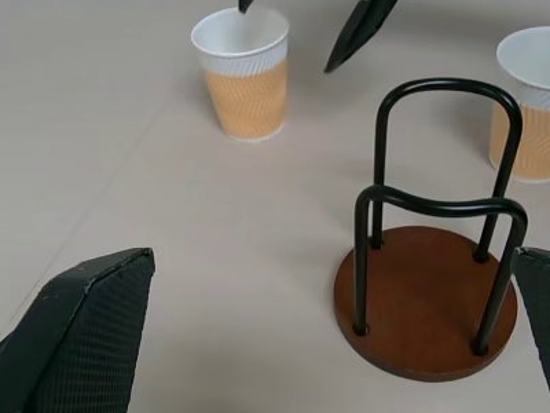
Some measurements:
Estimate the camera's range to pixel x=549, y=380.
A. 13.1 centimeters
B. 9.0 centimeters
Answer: B
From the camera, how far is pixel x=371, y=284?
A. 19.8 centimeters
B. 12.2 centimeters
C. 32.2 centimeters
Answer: C
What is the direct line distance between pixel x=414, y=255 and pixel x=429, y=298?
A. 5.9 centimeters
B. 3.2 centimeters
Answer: B
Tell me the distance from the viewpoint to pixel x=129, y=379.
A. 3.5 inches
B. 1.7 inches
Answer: A
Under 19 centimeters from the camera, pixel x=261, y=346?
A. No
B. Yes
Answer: A
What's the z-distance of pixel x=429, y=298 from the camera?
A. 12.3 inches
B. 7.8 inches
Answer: A
